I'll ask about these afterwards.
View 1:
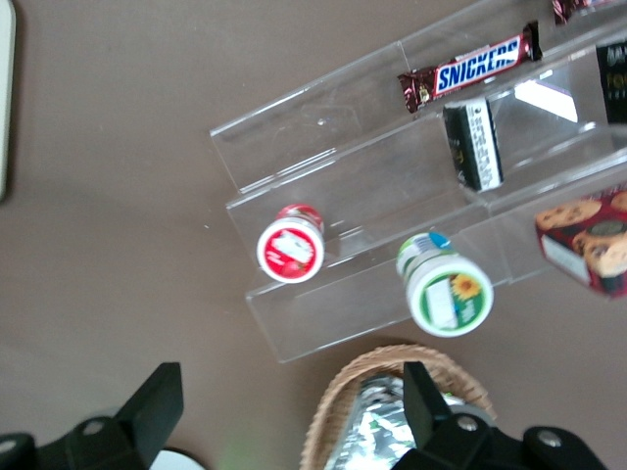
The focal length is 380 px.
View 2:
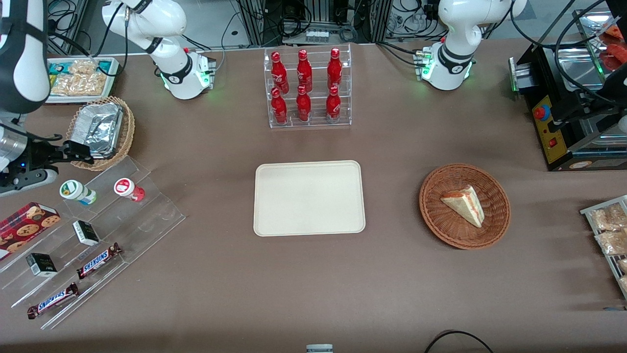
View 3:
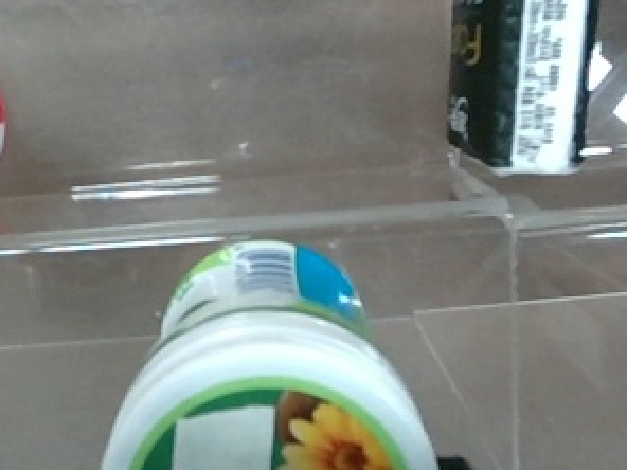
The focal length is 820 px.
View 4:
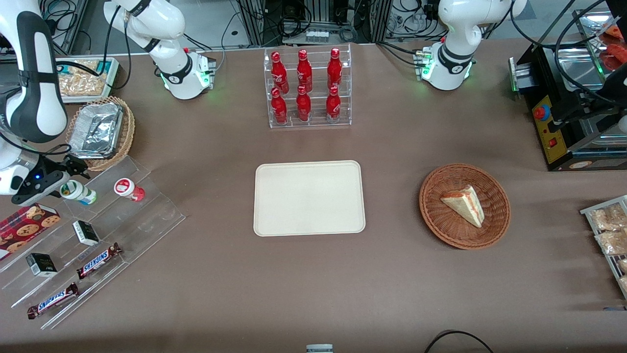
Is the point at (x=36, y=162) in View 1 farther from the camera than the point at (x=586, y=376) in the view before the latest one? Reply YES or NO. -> YES
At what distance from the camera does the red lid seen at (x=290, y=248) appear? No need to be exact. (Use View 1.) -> 31 cm
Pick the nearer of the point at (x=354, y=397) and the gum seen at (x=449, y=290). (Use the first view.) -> the gum seen at (x=449, y=290)
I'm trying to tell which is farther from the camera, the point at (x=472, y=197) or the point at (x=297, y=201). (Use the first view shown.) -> the point at (x=297, y=201)
